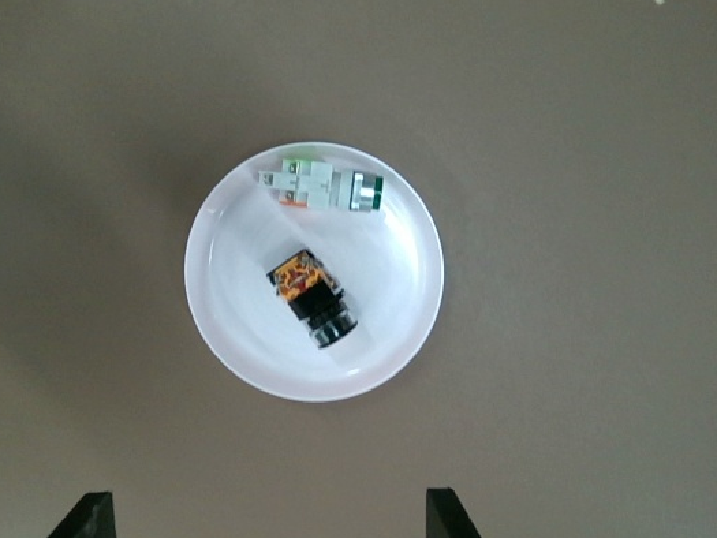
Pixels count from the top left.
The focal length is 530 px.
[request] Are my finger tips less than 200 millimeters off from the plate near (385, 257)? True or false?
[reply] false
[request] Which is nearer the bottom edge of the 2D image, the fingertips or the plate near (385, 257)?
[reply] the fingertips
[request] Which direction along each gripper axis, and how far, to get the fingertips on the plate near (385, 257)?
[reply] right 71 millimeters, up 70 millimeters and forward 226 millimeters
